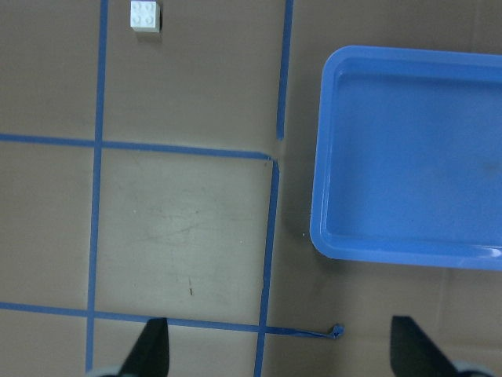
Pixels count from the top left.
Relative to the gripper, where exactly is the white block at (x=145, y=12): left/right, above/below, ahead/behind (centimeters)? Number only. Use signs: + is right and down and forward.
(-15.0, -24.5, 32.5)
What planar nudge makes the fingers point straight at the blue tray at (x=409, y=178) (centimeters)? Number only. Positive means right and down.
(19.1, -3.6)
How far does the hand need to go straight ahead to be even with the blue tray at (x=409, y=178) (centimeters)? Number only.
32.9
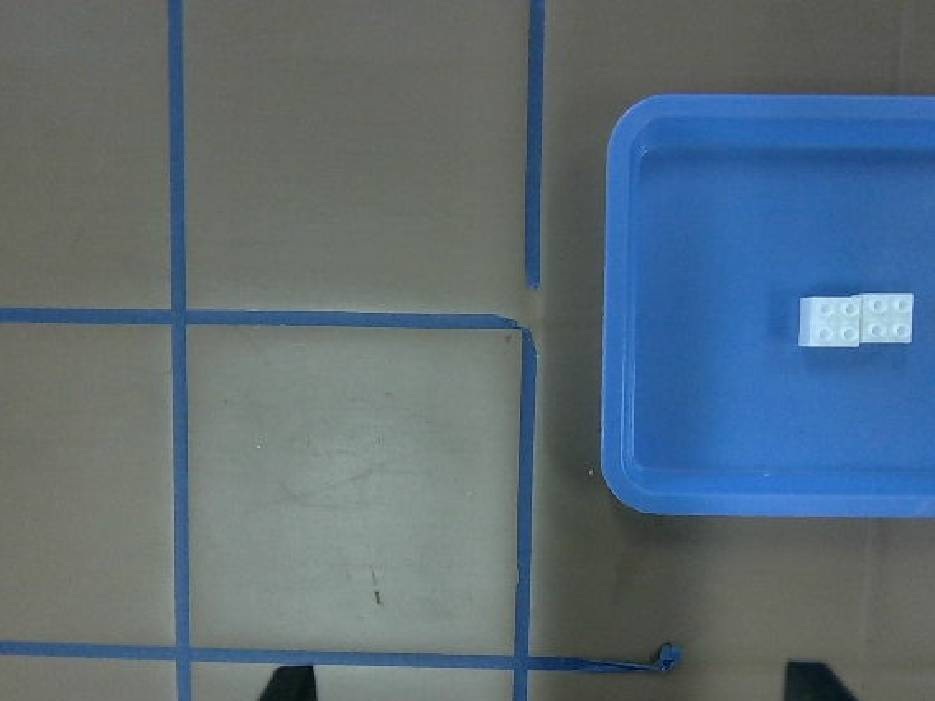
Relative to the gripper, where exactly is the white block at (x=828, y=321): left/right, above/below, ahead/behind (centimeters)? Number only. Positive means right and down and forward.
(20.0, -6.9, 34.4)
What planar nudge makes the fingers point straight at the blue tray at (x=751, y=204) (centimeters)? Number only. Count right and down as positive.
(15.5, -14.5)
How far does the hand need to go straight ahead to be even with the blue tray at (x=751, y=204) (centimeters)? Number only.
36.6
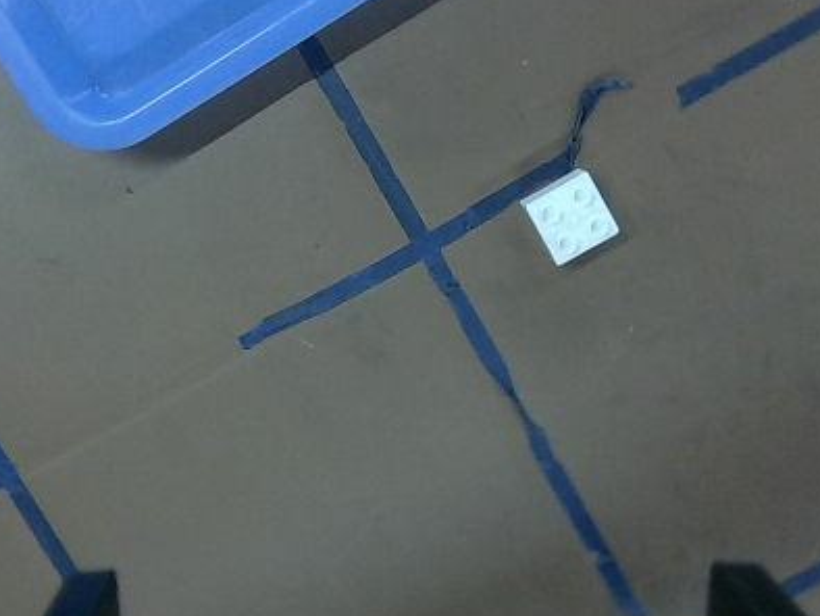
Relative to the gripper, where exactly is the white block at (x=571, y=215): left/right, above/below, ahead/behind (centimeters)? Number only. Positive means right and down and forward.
(9.3, -3.8, 28.5)
